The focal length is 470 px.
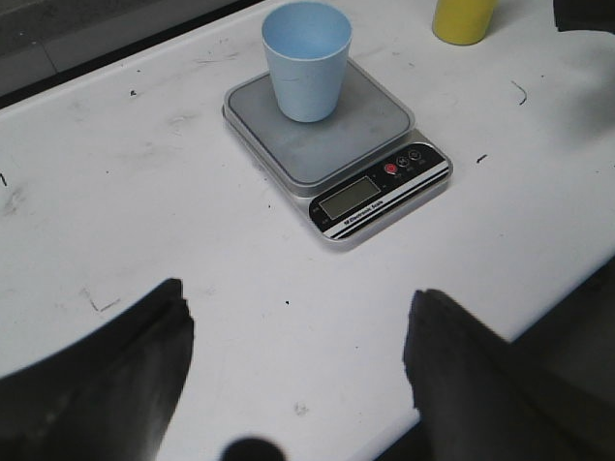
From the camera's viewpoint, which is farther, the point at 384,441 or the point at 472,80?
the point at 472,80

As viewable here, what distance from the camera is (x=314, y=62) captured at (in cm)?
36.8

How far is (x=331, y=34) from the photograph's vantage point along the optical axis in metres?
0.411

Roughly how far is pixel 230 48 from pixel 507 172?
34.2cm

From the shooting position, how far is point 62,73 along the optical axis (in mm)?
536

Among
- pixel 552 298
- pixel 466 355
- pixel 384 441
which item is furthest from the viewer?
pixel 552 298

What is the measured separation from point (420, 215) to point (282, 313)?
15.5 centimetres

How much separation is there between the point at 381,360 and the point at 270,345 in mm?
85

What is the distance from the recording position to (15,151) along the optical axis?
0.476 meters

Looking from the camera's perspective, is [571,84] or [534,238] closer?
[534,238]

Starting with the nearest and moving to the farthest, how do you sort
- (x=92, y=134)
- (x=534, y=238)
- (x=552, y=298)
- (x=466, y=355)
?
(x=466, y=355) < (x=552, y=298) < (x=534, y=238) < (x=92, y=134)

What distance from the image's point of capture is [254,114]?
0.448 m

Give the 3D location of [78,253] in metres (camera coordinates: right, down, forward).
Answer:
(-0.198, 0.020, 0.417)

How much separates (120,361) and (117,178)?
414mm

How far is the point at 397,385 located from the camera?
0.356 meters

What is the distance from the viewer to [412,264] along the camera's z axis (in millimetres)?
408

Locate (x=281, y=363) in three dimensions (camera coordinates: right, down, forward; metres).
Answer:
(-0.020, 0.100, 0.365)

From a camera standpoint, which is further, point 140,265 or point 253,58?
point 253,58

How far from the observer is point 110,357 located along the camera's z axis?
79 millimetres

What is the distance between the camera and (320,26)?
41.3cm

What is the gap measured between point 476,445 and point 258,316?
0.307 m

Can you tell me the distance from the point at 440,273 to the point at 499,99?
22.9cm

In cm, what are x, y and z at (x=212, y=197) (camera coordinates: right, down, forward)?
(-8.9, -3.1, 44.6)
